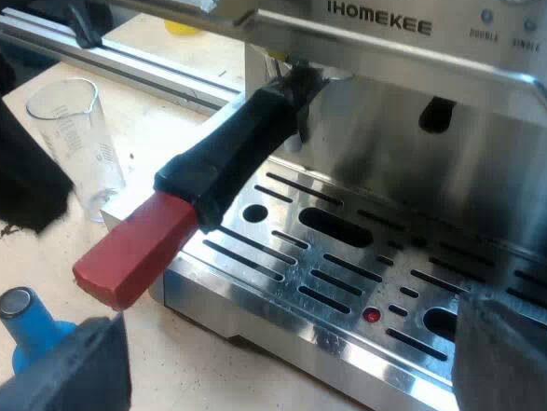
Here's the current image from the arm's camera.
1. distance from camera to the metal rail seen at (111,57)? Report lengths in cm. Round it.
64
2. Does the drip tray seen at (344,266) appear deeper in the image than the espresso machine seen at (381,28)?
yep
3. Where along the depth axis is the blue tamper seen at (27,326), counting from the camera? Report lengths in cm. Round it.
35
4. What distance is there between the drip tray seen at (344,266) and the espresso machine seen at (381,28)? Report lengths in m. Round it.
0.20
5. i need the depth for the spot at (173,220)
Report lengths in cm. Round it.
22
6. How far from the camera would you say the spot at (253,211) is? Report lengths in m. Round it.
0.42
